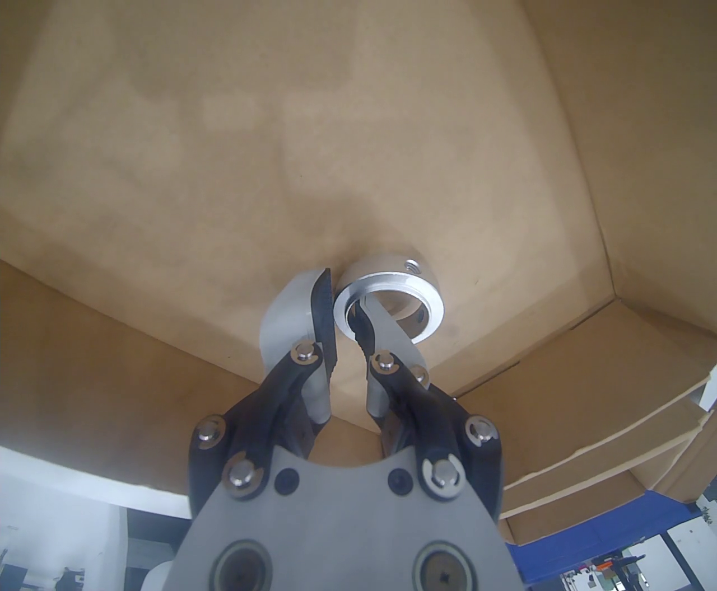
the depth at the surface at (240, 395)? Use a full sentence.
Measured from the camera, the surface at (240, 395) is 6.0 inches away.
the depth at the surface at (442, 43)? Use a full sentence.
Measured from the camera, the surface at (442, 43) is 3.2 inches away.
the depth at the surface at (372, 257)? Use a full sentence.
Measured from the camera, the surface at (372, 257) is 4.8 inches away.
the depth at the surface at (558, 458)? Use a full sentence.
Measured from the camera, the surface at (558, 458) is 5.7 inches away.
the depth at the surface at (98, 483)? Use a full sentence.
Measured from the camera, the surface at (98, 483) is 3.8 inches away.
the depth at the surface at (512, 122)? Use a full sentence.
Measured from the camera, the surface at (512, 122) is 3.9 inches away.
